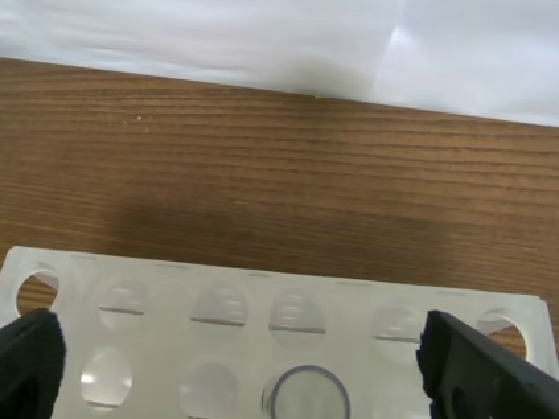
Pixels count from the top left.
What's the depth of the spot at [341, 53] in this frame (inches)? 10.1
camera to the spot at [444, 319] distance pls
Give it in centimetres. 9.4
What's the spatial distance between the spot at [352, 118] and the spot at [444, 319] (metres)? 0.208
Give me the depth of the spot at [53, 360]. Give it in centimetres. 9.1
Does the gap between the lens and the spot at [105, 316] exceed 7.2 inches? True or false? false
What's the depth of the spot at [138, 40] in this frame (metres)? 0.272
